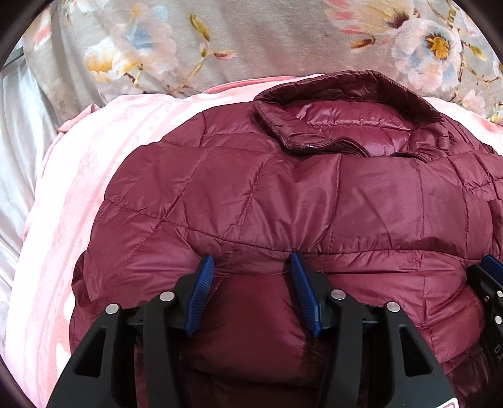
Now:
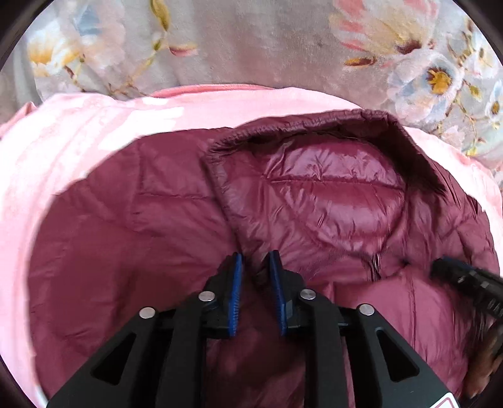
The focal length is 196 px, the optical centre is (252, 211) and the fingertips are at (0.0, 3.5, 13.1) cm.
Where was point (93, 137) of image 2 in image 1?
[162, 118]
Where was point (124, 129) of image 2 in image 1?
[188, 112]
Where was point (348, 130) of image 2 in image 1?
[350, 91]
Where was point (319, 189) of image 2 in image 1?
[335, 129]
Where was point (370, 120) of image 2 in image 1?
[359, 76]
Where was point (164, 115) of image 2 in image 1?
[218, 101]
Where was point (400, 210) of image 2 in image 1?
[407, 143]
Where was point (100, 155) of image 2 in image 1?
[171, 128]
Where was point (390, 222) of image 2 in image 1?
[397, 150]
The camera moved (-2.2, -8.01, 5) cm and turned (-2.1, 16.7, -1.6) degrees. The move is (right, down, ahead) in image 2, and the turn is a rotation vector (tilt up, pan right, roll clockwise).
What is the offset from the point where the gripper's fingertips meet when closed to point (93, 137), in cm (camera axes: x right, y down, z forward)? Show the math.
Same point in image 1: (162, 118)
Lens distortion: significant, but it mostly cancels in the depth
Corrected for the turn = (162, 118) rotated by (2.1, -16.7, 1.6) degrees = (80, 84)
Parallax in y = 84 − 137 = -53 px
Pixels from centre = 84 − 211 = -127 px
Depth = (focal length × move down − pixels from centre × move ahead) ÷ parallax = (196 × (-8.01) − (-127) × 5) ÷ (-53) = (-1569.96 − (-635)) ÷ (-53) = -934.96 ÷ (-53) = 17.6 cm
Right of the camera ≈ -20.6 cm
Down from the camera ≈ -9.7 cm
From the fingertips = (right, down, depth) − fingertips = (-20.6, -9.7, 17.6) − (0.0, 3.5, 13.1) = (-20.6, -13.2, 4.5) cm
If I closed now, would that point be between the fingertips? no
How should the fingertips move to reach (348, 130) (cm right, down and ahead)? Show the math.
Same point in image 1: (350, 91)
Lens distortion: too large to triangulate
Depth ≈ 16.0 cm
Right of the camera ≈ 9.3 cm
Down from the camera ≈ -7.9 cm
From the fingertips = (right, down, depth) − fingertips = (9.3, -7.9, 16.0) − (0.0, 3.5, 13.1) = (9.3, -11.4, 2.9) cm
If I closed now, would that point be between the fingertips? no
